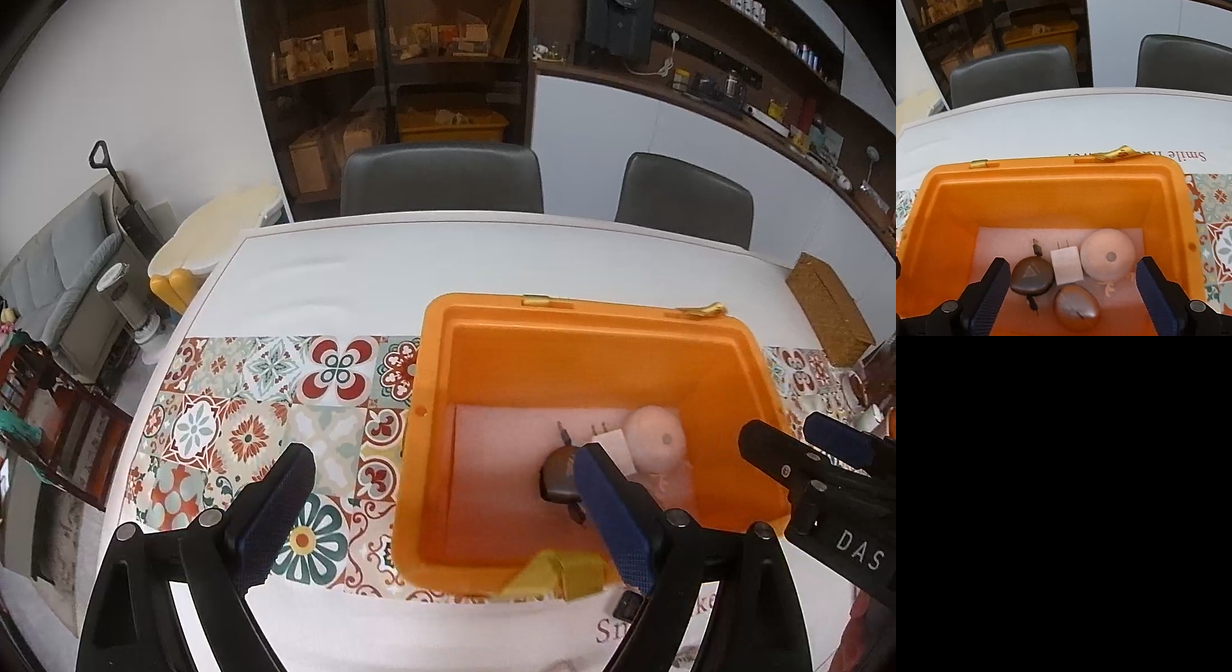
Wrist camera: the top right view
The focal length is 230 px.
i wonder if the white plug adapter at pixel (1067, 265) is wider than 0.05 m no
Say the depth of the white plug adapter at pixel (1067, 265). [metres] around 0.282 m
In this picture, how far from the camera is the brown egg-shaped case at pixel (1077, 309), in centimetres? around 24.7 cm
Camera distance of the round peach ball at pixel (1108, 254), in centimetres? around 27.1 cm
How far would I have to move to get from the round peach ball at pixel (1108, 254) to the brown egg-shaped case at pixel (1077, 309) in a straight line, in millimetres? around 77 mm
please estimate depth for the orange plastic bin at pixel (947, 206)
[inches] around 10.4 in
